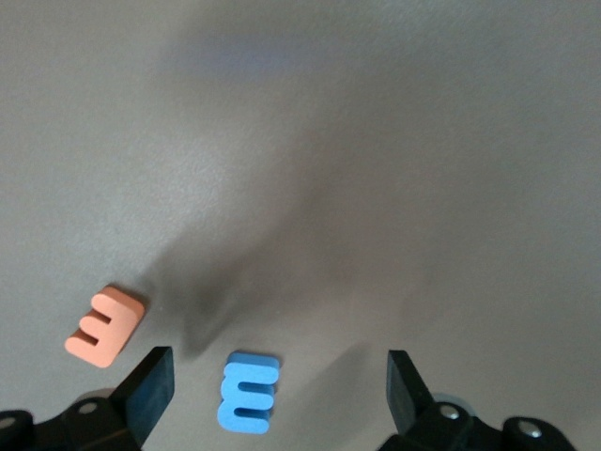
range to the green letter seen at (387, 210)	Not in this picture.
the spot at pixel (558, 136) depth estimate	0.150 m.
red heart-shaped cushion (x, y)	Can't see any red heart-shaped cushion.
estimated depth of the spot at pixel (295, 380)	0.171 m.
